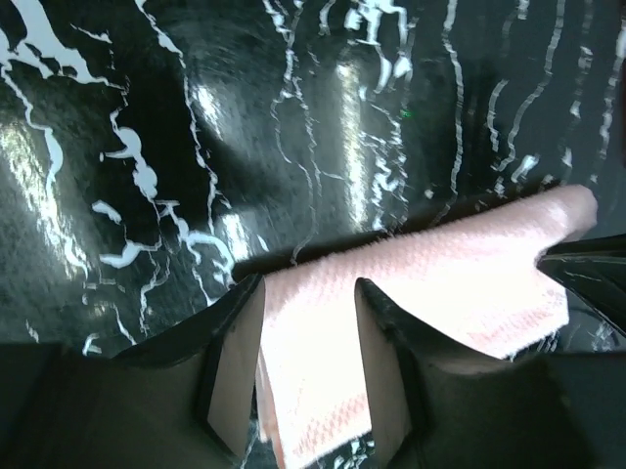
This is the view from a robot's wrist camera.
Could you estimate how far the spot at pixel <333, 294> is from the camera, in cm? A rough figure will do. ~19 cm
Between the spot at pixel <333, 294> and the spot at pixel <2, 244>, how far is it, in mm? ~139 mm
